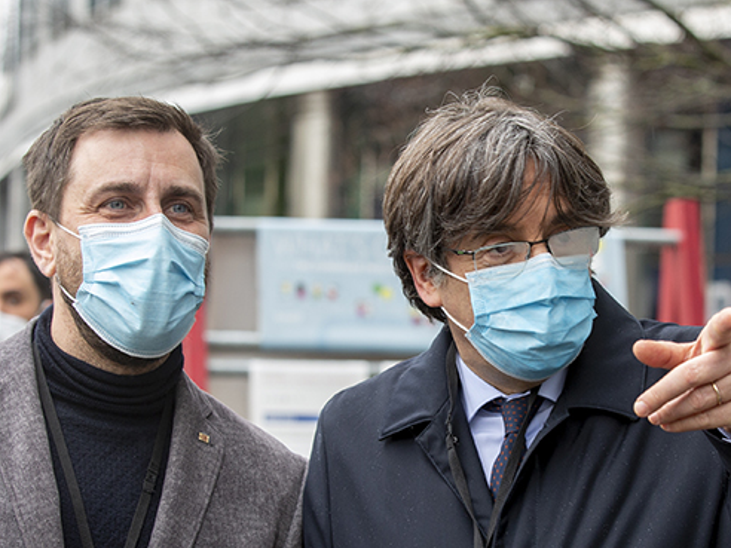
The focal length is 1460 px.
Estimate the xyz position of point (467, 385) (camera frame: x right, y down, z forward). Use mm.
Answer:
(186, 204, 2657)

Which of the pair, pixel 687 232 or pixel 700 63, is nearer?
pixel 687 232

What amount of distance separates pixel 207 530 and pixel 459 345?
57cm

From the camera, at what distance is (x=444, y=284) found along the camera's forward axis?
8.64 ft

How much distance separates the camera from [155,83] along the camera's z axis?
10561mm

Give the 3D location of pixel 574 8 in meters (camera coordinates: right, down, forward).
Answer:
(1.22, -1.55, 8.50)

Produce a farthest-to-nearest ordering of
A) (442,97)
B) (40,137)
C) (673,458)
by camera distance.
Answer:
(442,97), (40,137), (673,458)

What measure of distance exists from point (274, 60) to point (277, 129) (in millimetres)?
7912

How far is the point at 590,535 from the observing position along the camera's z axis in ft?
7.81

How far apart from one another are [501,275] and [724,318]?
1.80ft

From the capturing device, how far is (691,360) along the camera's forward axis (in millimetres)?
2078

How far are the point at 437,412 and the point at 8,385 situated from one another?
0.79 meters

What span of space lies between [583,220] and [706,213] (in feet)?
42.7

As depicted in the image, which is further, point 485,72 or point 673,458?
point 485,72

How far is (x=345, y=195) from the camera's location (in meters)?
17.5

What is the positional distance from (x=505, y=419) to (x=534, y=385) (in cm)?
8

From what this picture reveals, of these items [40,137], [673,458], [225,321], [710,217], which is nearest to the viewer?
[673,458]

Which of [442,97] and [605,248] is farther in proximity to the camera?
[442,97]

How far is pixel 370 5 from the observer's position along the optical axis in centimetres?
899

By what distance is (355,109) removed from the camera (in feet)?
46.5

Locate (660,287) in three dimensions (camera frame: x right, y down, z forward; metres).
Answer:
(1.36, 0.06, 6.65)

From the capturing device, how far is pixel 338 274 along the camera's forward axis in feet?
18.4

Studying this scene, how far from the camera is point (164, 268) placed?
2794 mm
